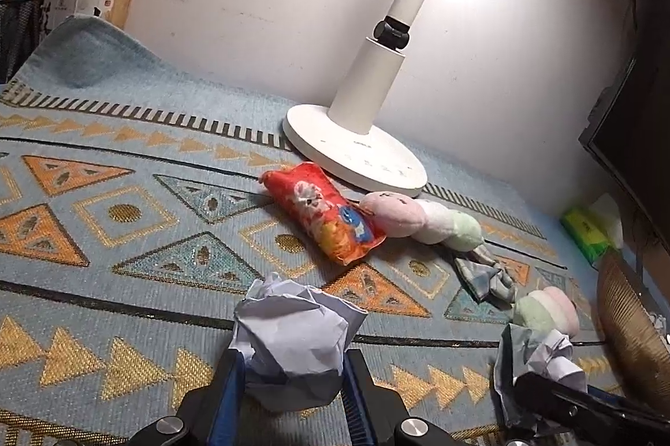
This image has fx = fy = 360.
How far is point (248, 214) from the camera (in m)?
0.214
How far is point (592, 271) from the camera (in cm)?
45.0
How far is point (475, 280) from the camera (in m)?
0.237
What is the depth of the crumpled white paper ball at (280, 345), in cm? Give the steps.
True size ≈ 3.6 cm
Edge pixels: (234, 329), (342, 366)
Size in pixels = √((342 − 234)² + (366 − 329)²) = 114 px
Depth = focal length × true size ÷ size in pixels = 360 × 3.6 ÷ 114 = 11.4 cm
